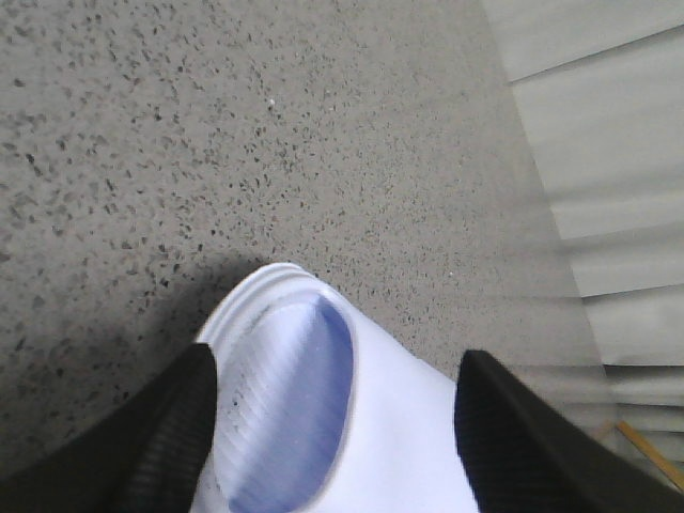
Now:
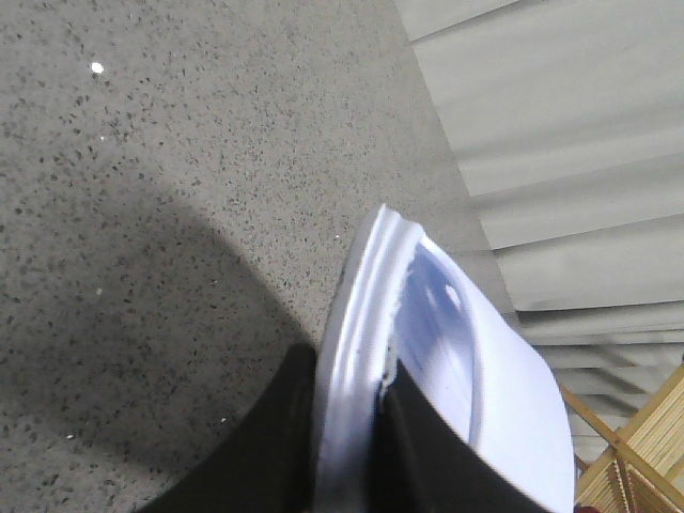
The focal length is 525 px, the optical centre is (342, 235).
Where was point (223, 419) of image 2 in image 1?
hidden
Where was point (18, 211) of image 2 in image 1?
[211, 230]
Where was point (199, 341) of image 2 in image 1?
hidden
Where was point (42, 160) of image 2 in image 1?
[229, 184]
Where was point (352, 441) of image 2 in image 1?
moved
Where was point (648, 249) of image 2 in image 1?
out of view
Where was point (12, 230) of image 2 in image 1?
[205, 248]
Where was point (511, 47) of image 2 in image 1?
[616, 89]
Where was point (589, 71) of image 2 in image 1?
out of view
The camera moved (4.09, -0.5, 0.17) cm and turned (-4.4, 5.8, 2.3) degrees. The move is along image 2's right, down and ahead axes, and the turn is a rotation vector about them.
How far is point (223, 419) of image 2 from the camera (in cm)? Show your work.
Same point in image 1: hidden, so can't triangulate
Estimated depth ≈ 24.0 cm
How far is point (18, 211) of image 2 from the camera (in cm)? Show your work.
Same point in image 1: (211, 230)
Lens distortion: small
Corrected for the turn = (211, 230) rotated by (4.4, -5.8, -2.3) degrees = (151, 195)
Parallax in x = 151 - 18 = 133 px
Pixels from centre = 151 - 342 = -191 px
Depth = (focal length * move right - pixels from centre * move ahead) / parallax = (525 * 4.09 - (-191) * 0.17) / 133 = (2147.25 - (-32.47)) / 133 = 2179.72 / 133 = 16.4 cm
